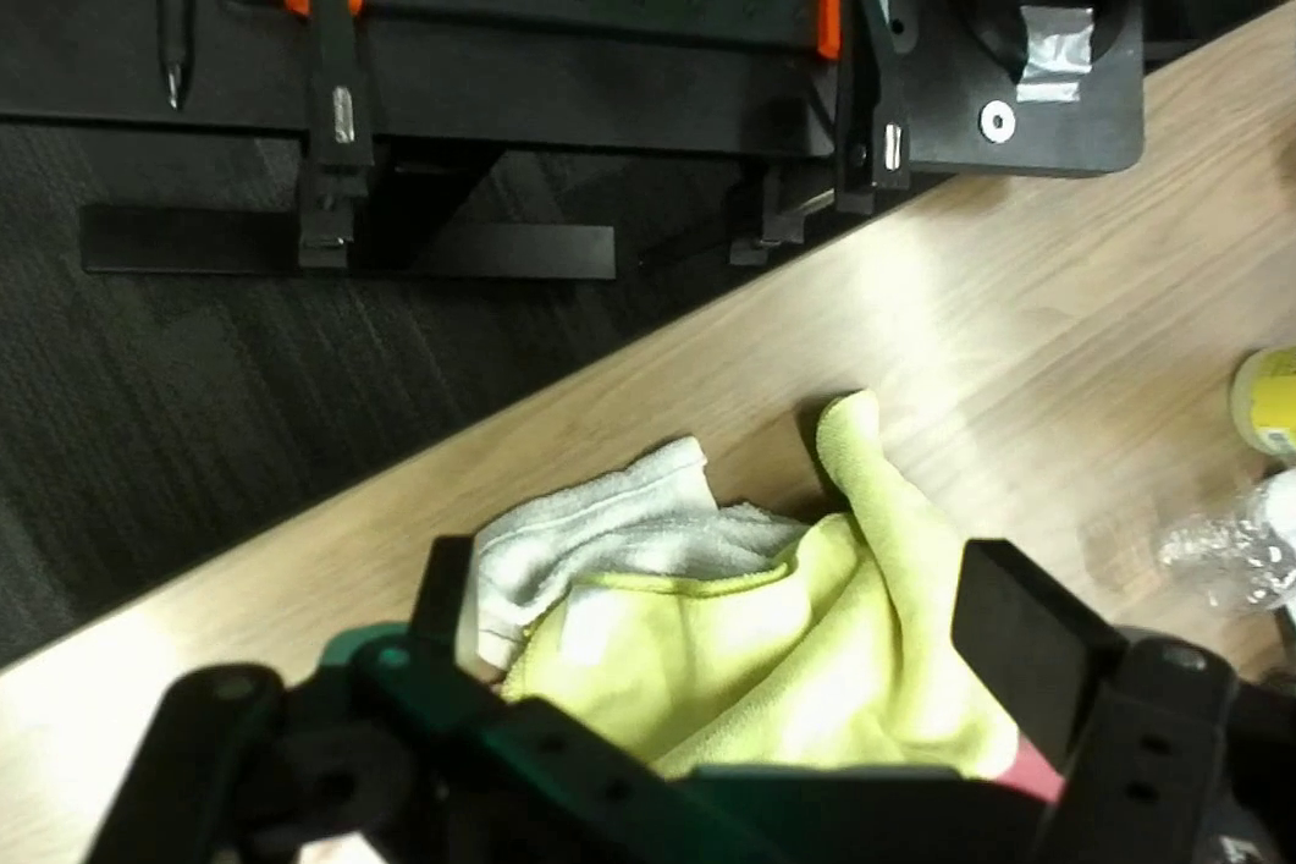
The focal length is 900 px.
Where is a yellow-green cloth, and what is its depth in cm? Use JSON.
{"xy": [803, 660], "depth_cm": 37.7}
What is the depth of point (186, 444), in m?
1.057
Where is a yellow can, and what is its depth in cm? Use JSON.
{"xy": [1288, 402], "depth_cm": 52.9}
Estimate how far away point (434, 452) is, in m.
0.416
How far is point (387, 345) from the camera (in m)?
1.126
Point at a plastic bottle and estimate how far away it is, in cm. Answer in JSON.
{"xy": [1250, 537], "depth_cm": 54.7}
